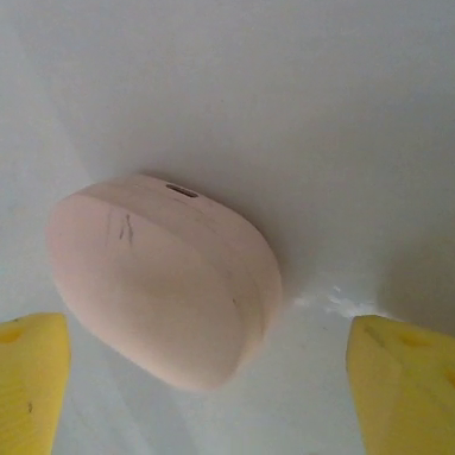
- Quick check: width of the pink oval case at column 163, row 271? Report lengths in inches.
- 2.2 inches
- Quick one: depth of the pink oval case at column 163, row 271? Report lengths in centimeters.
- 9.7 centimeters
